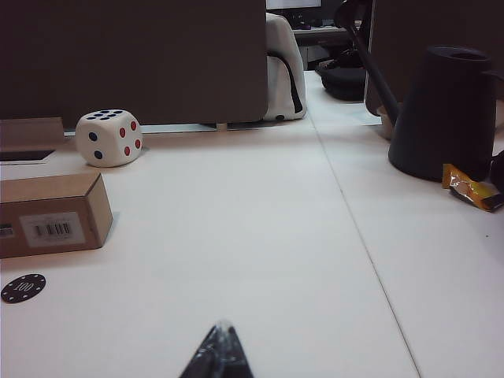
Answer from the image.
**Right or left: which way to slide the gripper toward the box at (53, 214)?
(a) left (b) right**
a

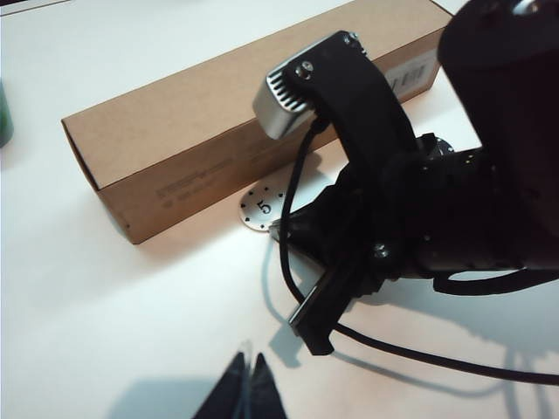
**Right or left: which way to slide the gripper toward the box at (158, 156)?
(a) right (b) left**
b

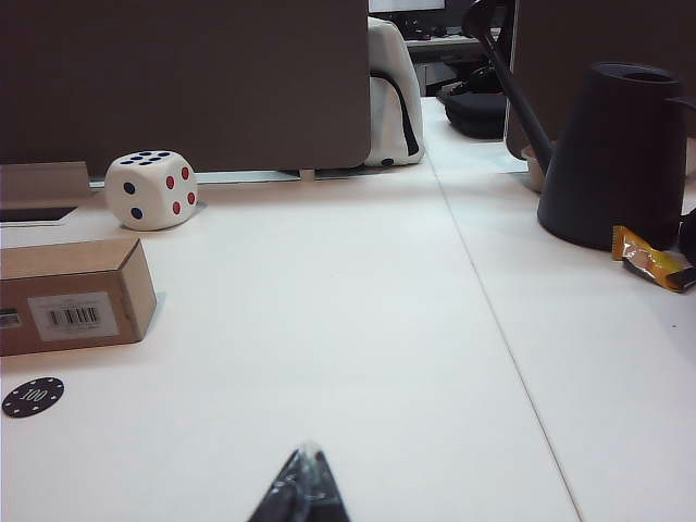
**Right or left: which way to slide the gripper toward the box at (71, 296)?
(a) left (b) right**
a

